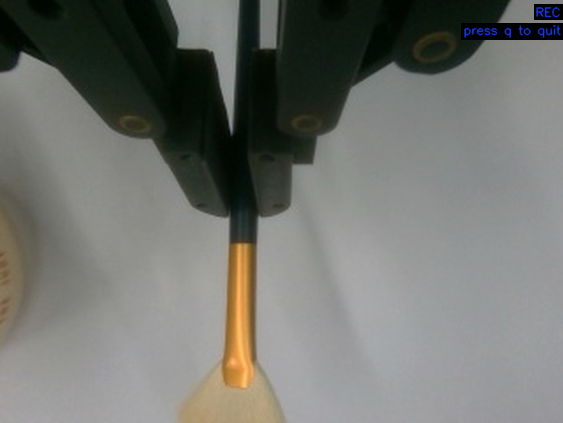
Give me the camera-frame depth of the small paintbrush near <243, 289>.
0.083 metres
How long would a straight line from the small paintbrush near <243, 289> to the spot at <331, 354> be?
0.116 metres
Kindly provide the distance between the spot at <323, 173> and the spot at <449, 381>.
0.116 metres
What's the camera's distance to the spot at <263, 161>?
0.076 metres
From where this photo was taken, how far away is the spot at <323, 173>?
0.173 metres
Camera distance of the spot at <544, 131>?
0.169 metres
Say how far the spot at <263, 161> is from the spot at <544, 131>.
0.154 metres
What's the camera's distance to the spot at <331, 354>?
0.182 metres
